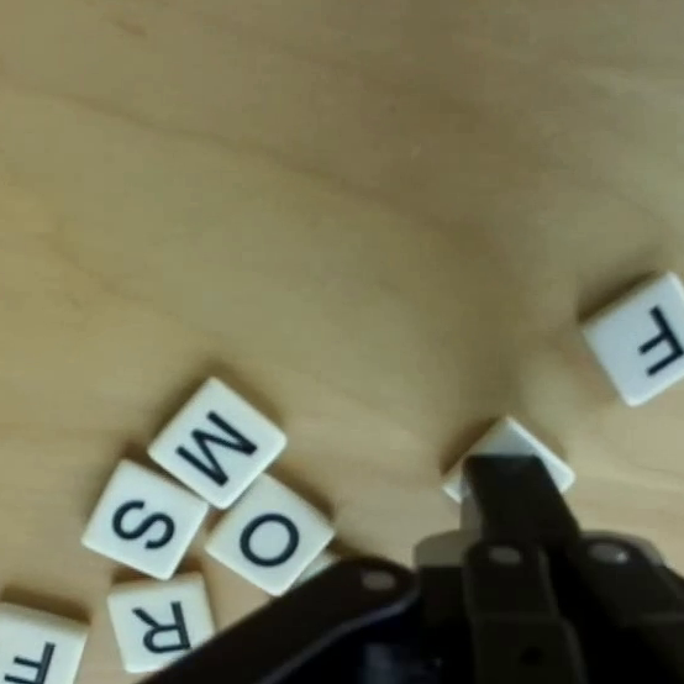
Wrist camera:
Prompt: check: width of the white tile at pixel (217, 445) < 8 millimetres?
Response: No

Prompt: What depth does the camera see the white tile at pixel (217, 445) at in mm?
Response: The z-distance from the camera to the white tile at pixel (217, 445) is 162 millimetres.

